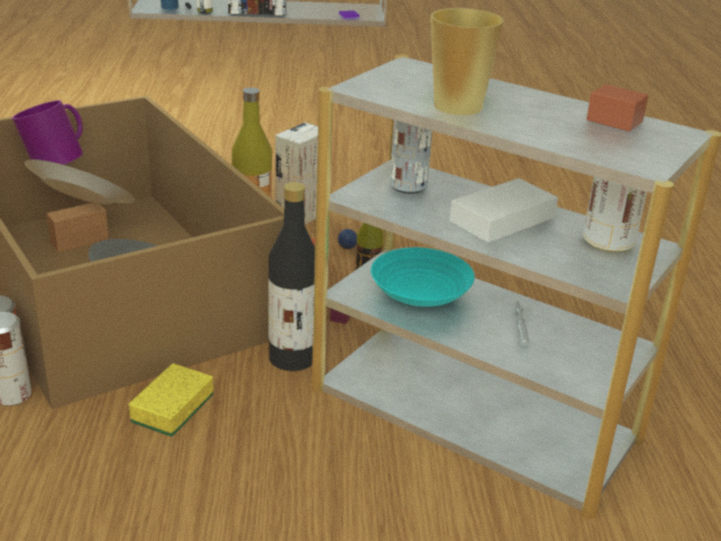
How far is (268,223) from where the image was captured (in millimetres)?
1424

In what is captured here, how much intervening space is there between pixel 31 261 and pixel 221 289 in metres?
0.48

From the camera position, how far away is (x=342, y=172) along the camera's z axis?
6.975ft

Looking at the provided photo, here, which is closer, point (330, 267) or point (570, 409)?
point (570, 409)

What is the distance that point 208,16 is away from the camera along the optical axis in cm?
313.1

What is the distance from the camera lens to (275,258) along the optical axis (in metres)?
1.38

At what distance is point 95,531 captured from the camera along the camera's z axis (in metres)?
1.16

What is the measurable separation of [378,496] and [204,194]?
0.72 meters

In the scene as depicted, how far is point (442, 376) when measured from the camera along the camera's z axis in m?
1.45

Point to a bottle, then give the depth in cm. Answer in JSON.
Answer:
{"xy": [291, 288], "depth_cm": 139.1}

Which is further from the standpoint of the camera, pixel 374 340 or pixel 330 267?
pixel 330 267

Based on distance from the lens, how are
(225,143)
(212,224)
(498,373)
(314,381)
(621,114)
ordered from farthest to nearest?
(225,143) > (212,224) > (314,381) > (498,373) > (621,114)

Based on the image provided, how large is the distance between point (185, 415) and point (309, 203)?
65.9cm

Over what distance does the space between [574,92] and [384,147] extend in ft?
2.37

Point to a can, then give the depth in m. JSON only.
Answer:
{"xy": [410, 158], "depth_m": 1.265}

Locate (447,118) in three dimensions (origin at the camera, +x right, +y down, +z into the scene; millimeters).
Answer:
(104, -182, 1123)

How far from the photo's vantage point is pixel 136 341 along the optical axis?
1389 millimetres

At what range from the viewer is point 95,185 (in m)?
1.67

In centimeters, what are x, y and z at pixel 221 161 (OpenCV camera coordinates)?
(-24.0, -18.7, 161.1)
